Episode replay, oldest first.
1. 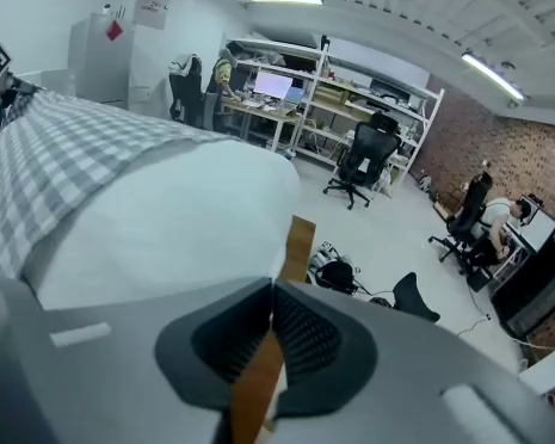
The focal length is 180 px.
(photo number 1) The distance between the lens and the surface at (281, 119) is 179 cm.
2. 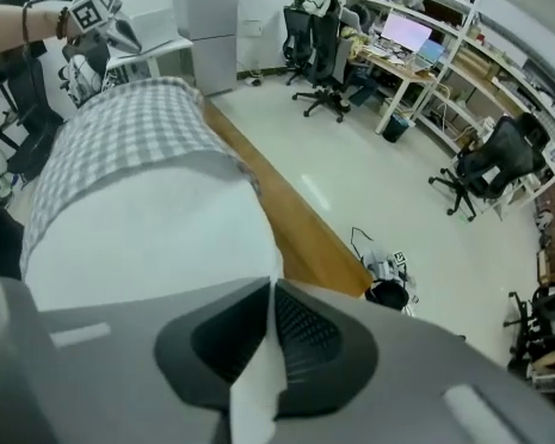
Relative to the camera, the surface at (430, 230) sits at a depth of 116 cm.
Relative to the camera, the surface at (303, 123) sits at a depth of 153 cm.
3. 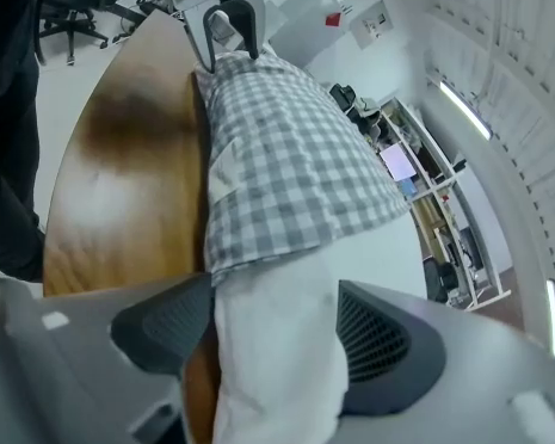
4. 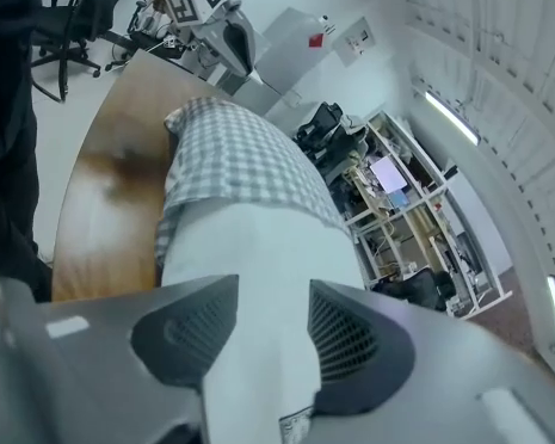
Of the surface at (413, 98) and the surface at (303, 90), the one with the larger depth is the surface at (413, 98).
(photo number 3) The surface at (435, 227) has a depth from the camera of 201 cm.
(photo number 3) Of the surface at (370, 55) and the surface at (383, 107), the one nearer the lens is the surface at (370, 55).
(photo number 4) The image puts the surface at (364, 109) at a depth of 245 cm.
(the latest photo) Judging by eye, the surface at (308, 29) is 107 cm from the camera.
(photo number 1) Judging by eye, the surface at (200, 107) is 143 cm from the camera.
